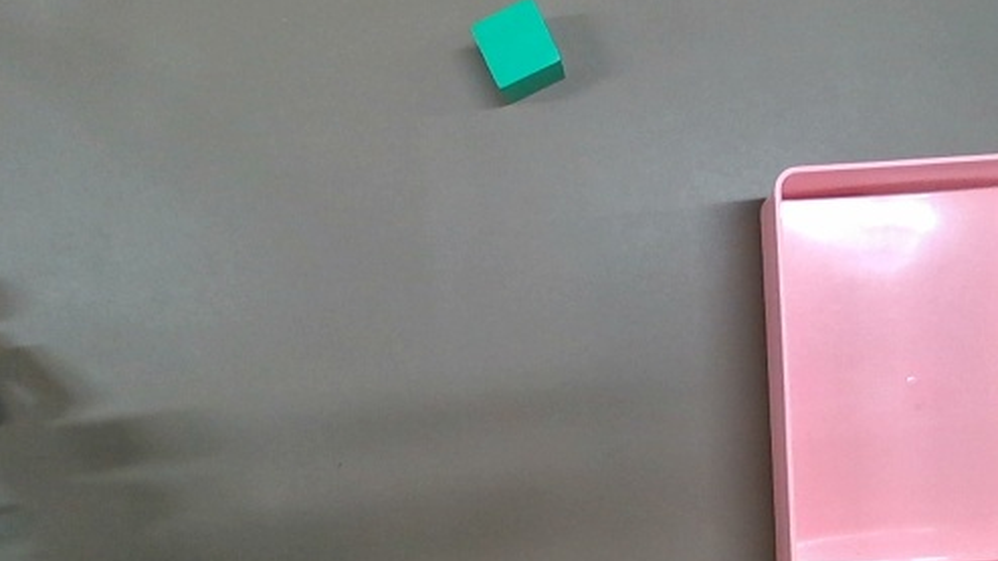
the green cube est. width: 50 mm.
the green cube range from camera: 549 mm.
